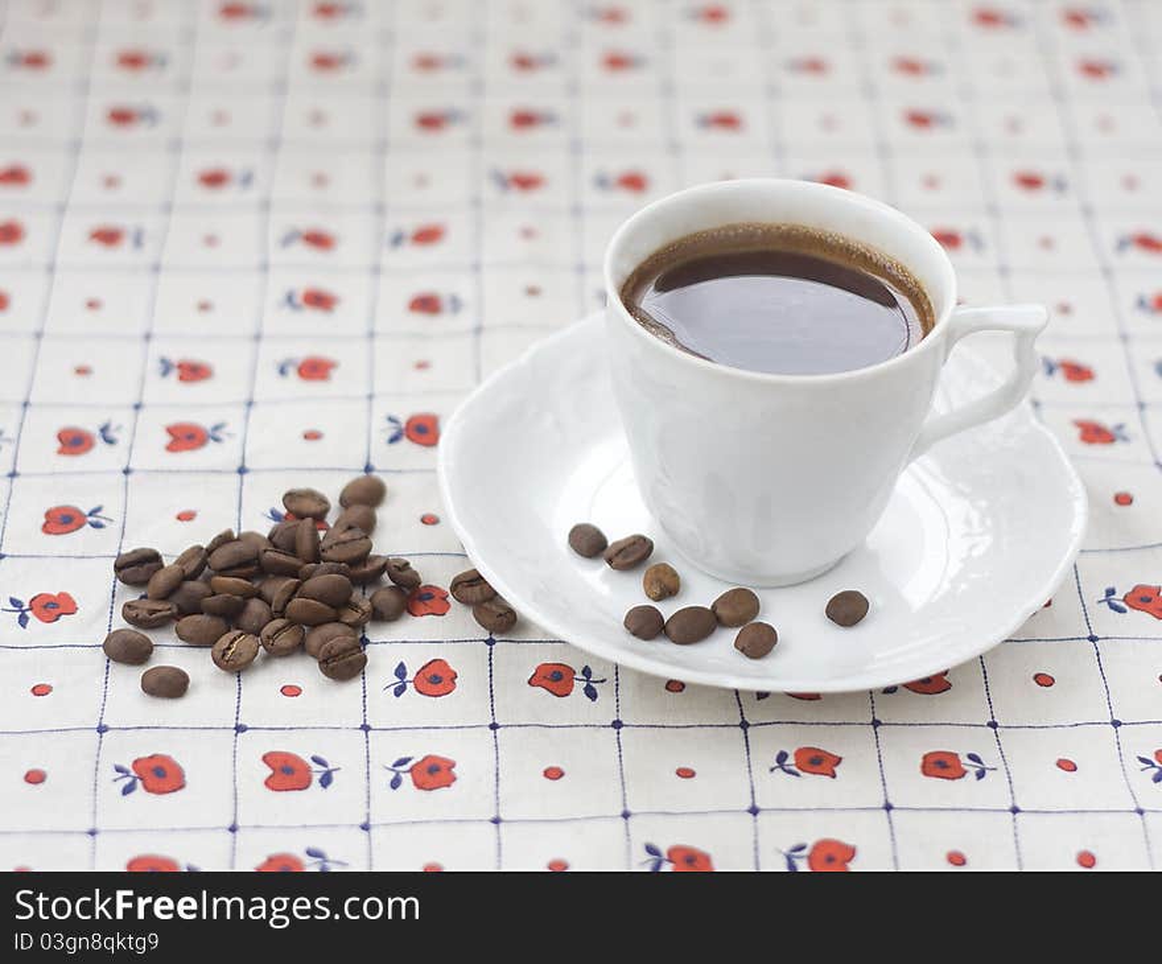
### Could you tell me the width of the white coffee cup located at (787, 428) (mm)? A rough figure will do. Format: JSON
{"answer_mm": 80}

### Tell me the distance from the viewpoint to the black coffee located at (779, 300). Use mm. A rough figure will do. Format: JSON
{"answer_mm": 493}

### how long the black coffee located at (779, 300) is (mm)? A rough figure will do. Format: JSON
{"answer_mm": 68}

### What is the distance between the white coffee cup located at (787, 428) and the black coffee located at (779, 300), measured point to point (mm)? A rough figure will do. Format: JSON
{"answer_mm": 45}

